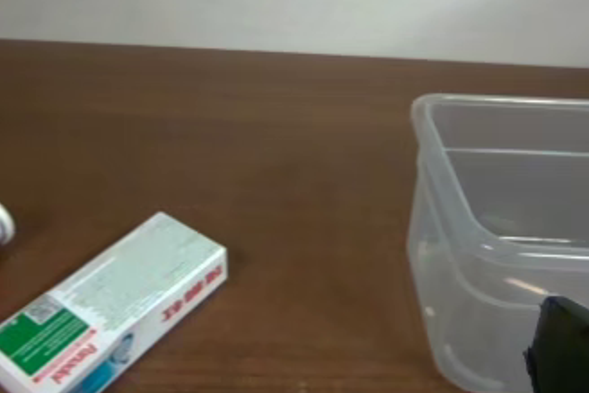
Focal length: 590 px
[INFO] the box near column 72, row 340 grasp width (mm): 52
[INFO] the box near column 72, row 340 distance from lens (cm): 27
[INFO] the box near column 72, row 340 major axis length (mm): 122
